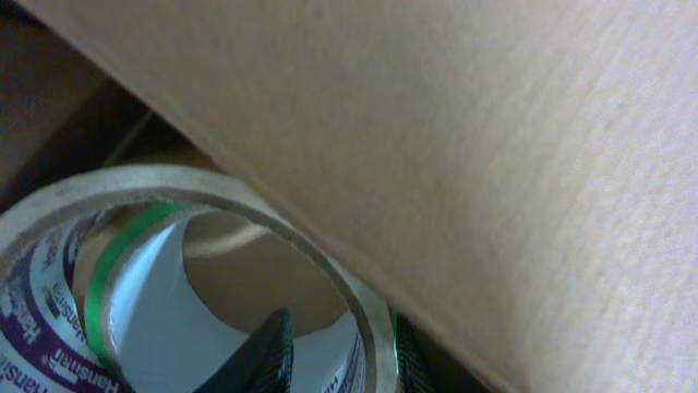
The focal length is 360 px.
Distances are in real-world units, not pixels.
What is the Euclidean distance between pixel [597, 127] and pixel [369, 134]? Just about 0.04 metres.
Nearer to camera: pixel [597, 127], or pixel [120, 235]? Pixel [597, 127] is closer.
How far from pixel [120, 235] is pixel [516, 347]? Estimated: 0.10 metres.
